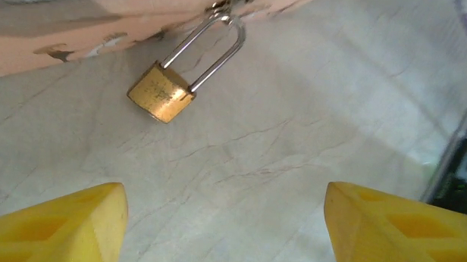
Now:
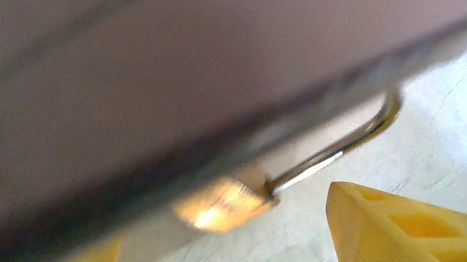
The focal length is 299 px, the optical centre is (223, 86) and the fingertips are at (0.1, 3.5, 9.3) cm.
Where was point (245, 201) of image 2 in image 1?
[175, 92]
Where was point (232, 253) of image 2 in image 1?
[172, 141]
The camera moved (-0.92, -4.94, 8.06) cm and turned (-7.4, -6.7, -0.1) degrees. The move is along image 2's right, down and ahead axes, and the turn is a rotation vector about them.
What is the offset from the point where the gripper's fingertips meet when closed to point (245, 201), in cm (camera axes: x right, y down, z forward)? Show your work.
In image 1: (175, 92)
Lens distortion: small
With the camera's turn undone = (175, 92) rotated by (7.4, 6.7, 0.1) degrees = (210, 53)
Shift in y = 53 − 201 = -148 px
Pixels from centre = 53 − 86 = -33 px
Depth = (focal length × move down − pixels from centre × move ahead) / shift = (299 × (-4.94) − (-33) × 8.06) / (-148) = (-1477.06 − (-265.98)) / (-148) = -1211.08 / (-148) = 8.2 cm
Right of the camera = (x − centre x) × depth / focal length = (245 − 223) × 8.2 / 299 = 0.6 cm
Down from the camera = (y − centre y) × depth / focal length = (201 − 86) × 8.2 / 299 = 3.2 cm
Offset = (right, down, depth) − fingertips = (0.6, 3.2, 8.2) − (0.1, 3.5, 9.3) = (0.5, -0.3, -1.1) cm
Would closing now pinch that exact spot? yes
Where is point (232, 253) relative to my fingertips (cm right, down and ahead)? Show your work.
In image 1: (172, 141)
Lens distortion: small
With the camera's turn undone = (172, 141) rotated by (7.4, 6.7, 0.1) degrees = (208, 101)
Shift in y = 101 − 253 = -152 px
Pixels from centre = 101 − 86 = 15 px
Depth = (focal length × move down − pixels from centre × move ahead) / shift = (299 × (-4.94) − 15 × 8.06) / (-152) = (-1477.06 − 120.9) / (-152) = -1597.96 / (-152) = 10.5 cm
Right of the camera = (x − centre x) × depth / focal length = (232 − 223) × 10.5 / 299 = 0.3 cm
Down from the camera = (y − centre y) × depth / focal length = (253 − 86) × 10.5 / 299 = 5.9 cm
Offset = (right, down, depth) − fingertips = (0.3, 5.9, 10.5) − (0.1, 3.5, 9.3) = (0.2, 2.4, 1.2) cm
Would closing now pinch that exact spot? no
